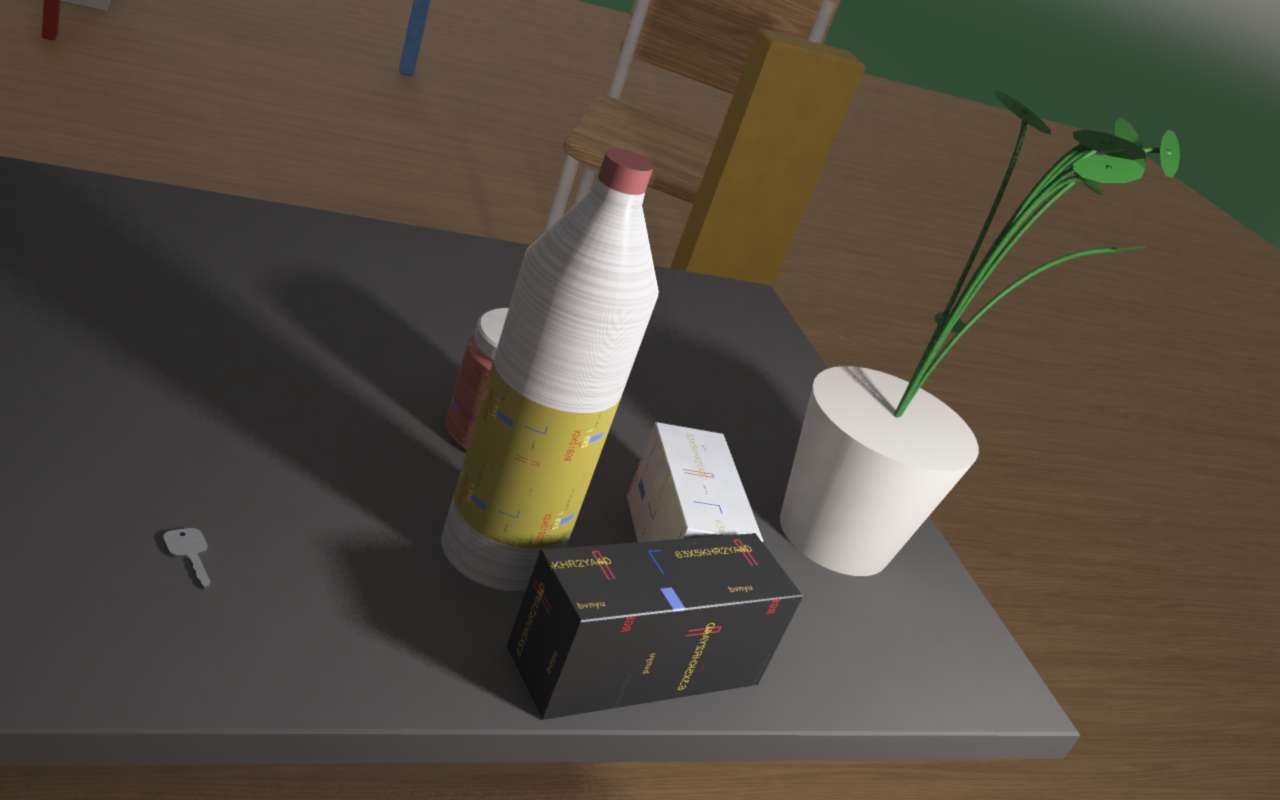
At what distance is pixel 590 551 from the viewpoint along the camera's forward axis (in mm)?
760

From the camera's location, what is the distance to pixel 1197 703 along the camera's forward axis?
2267 millimetres

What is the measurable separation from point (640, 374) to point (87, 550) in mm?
546

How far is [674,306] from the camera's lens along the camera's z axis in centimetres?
130.0

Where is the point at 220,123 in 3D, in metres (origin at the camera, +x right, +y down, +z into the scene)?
(-1.072, -0.707, 3.055)

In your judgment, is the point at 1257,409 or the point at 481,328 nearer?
the point at 481,328

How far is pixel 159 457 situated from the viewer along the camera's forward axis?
83.8 centimetres

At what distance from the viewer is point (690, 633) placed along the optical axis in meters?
0.760

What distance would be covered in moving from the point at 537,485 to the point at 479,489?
0.142ft

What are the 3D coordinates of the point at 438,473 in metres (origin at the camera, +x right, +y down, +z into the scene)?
(-0.155, 0.057, 0.922)

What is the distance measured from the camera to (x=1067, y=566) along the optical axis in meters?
2.538

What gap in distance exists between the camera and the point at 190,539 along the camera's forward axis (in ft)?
2.545

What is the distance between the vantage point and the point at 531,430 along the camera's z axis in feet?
2.513

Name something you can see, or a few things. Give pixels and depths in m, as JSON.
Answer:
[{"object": "key", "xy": [188, 550], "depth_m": 0.767}, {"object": "box", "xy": [649, 621], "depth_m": 0.733}]

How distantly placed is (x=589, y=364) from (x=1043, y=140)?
5.631m

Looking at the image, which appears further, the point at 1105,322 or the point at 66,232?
the point at 1105,322

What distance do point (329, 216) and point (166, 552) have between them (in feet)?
1.770

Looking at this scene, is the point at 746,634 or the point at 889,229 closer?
the point at 746,634
